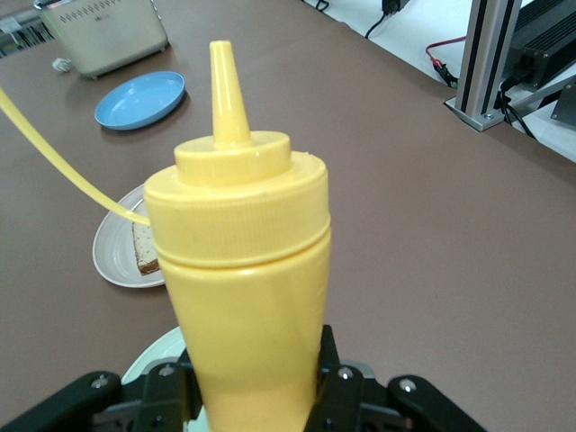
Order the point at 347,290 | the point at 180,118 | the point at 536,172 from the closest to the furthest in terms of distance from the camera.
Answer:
the point at 347,290, the point at 536,172, the point at 180,118

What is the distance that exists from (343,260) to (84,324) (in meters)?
0.324

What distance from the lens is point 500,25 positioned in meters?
0.406

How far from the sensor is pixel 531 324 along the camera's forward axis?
318 millimetres

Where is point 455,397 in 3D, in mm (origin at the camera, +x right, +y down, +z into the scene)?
(141, 154, 295)

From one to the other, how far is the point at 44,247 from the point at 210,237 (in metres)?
0.560

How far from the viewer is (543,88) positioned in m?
0.518

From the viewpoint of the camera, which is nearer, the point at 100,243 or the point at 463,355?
the point at 463,355

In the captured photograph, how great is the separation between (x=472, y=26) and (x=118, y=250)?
54.7 cm

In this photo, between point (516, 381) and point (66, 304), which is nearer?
point (516, 381)

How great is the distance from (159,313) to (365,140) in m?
0.373

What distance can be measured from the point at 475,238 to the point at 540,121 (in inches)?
9.25

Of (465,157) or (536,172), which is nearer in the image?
(536,172)

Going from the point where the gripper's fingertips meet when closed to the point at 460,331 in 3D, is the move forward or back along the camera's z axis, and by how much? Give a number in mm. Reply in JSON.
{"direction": "forward", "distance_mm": 163}

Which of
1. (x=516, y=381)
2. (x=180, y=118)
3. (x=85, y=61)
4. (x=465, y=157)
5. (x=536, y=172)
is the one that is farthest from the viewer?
(x=85, y=61)

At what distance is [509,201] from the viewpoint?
1.336 ft

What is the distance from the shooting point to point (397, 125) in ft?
1.759

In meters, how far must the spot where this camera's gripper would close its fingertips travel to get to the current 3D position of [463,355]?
0.234

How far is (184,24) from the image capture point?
3.375 ft

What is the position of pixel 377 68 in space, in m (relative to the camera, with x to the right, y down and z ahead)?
(0.164, -0.280, 0.652)

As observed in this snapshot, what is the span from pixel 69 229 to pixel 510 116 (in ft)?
2.249

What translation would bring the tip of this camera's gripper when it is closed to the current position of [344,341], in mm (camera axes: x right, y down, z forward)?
(64, 63, 181)

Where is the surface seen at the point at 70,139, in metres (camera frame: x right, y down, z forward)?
(-0.461, -0.165, 0.724)

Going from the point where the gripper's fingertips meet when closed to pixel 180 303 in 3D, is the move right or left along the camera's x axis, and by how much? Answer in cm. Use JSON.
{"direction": "left", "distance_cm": 2.3}

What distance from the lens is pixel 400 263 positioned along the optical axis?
1.267 feet

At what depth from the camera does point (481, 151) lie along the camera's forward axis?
0.466 meters

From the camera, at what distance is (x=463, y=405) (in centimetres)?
29.0
